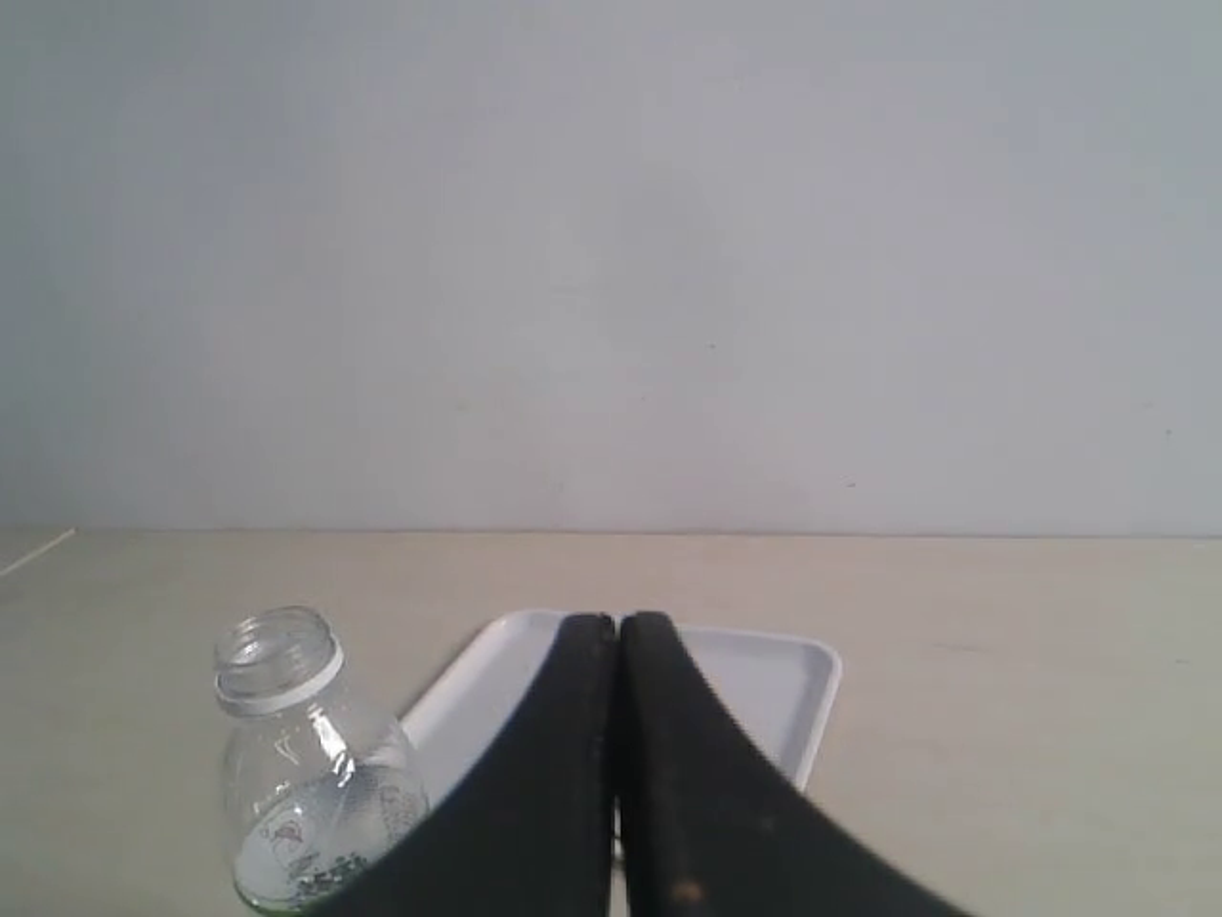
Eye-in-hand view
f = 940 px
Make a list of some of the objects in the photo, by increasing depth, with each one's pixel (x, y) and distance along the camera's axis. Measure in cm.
1. clear glass jar: [319, 782], 32.0 cm
2. white tray: [781, 690], 57.3 cm

